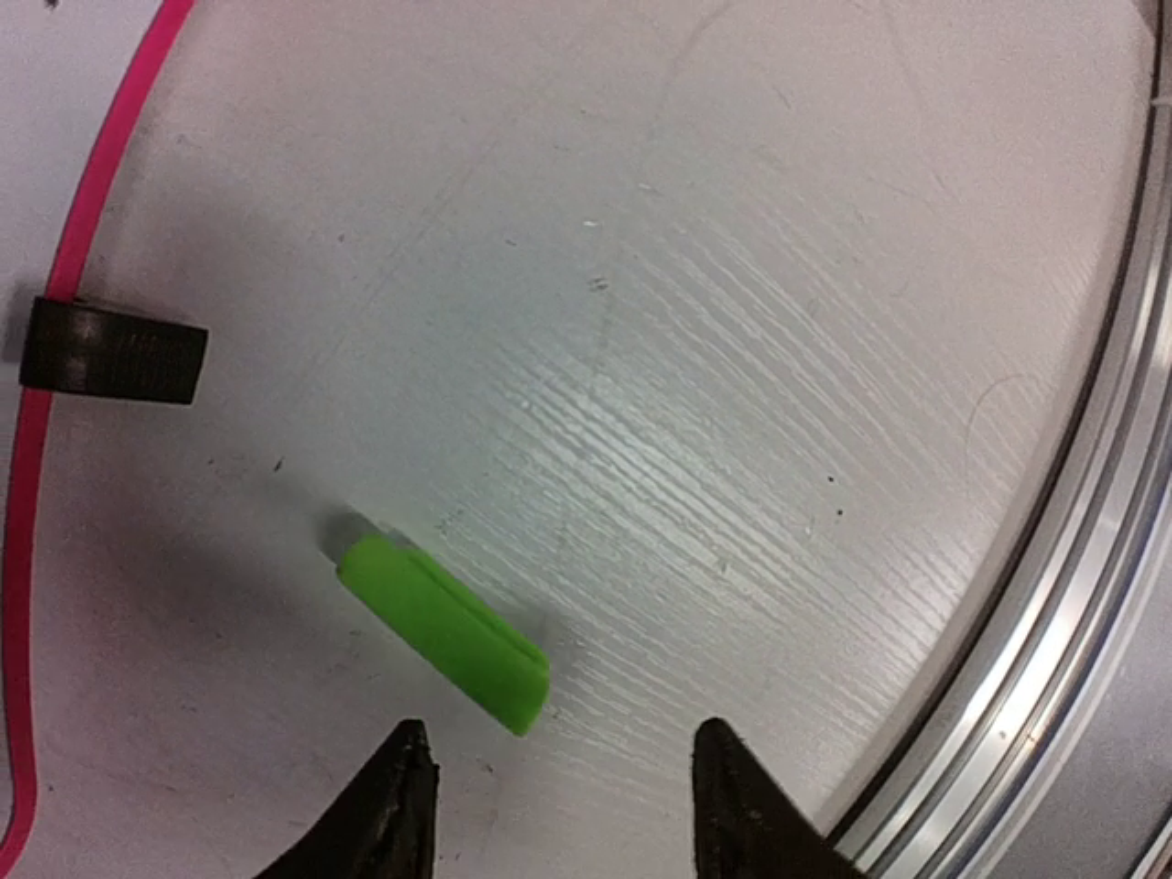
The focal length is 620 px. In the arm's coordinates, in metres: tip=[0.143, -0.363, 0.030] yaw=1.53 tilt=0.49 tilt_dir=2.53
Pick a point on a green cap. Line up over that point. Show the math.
Green cap: at (442, 634)
Where the gripper would land: (552, 709)
Gap right in the picture ≈ -0.019 m
Gap up in the picture ≈ 0.015 m
Picture right, in the arm's axes = (cos(yaw), sin(yaw)) = (cos(1.53), sin(1.53)) = (0.041, 0.999)
Picture up, in the arm's axes = (-sin(yaw), cos(yaw)) = (-0.999, 0.041)
Move = gap right × picture right + gap up × picture up = -0.019 × (0.041, 0.999) + 0.015 × (-0.999, 0.041) = (-0.016, -0.018) m
Goal = tip + move = (0.143, -0.363) + (-0.016, -0.018) = (0.127, -0.381) m
Length of the move = √((-0.016)² + (-0.018)²) = 0.024 m
Lined up before the move (within 0.02 m)? 0.024 ≥ 0.02, so no
